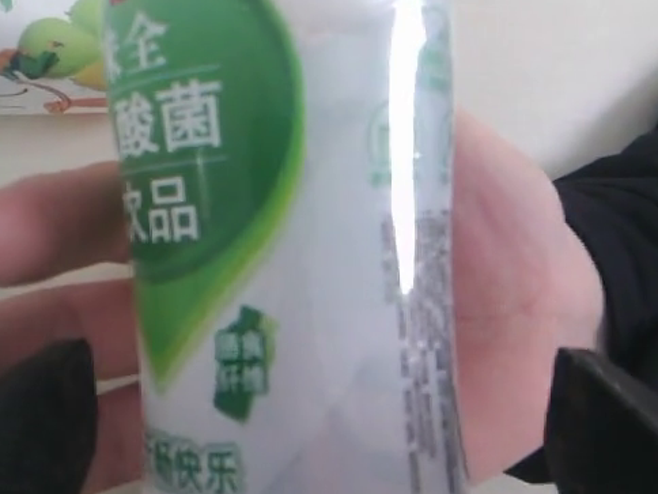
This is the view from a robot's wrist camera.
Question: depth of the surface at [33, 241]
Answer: 10.6cm

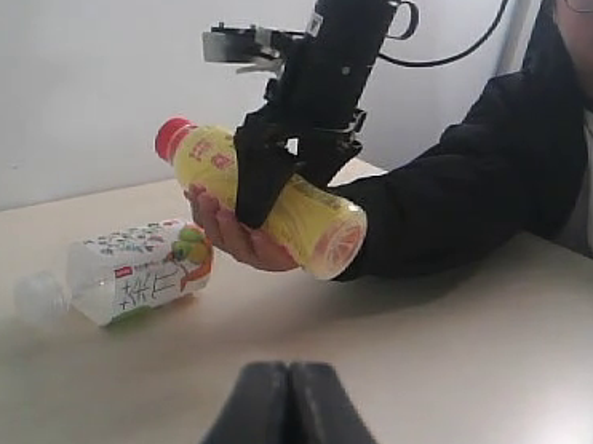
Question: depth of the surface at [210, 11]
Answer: 90.1cm

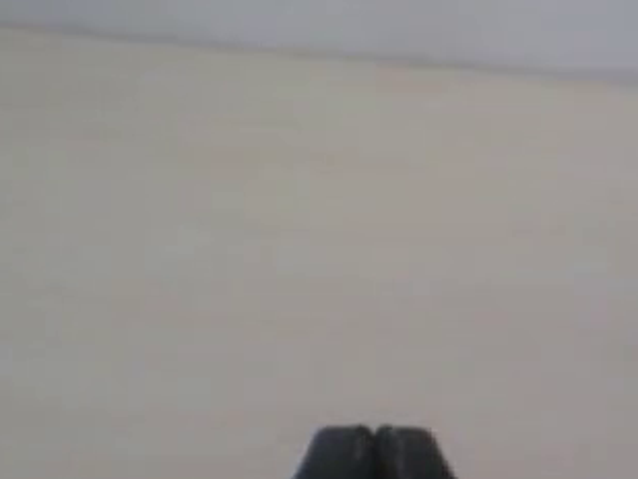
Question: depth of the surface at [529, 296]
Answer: 46.9cm

